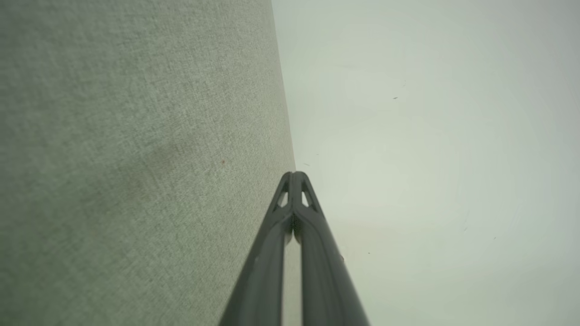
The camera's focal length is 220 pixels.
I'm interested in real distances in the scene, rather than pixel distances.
- how far between the point at <46, 25> and the point at <44, 72>
- 1.6 centimetres
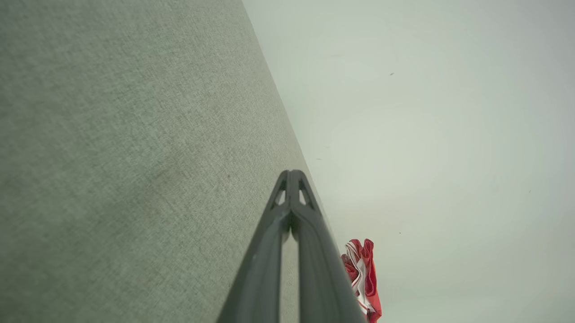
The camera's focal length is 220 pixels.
- how far between the point at <147, 230> and the point at <163, 192>
- 2.2 centimetres
